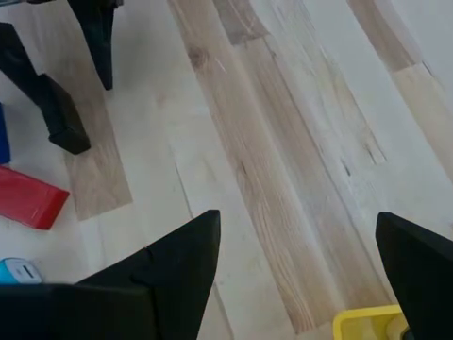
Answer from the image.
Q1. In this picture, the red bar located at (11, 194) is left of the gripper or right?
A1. left

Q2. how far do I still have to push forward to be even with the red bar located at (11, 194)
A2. 0.124 m

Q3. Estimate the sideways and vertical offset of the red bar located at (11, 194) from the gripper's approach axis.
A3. 0.217 m left / 0.046 m down

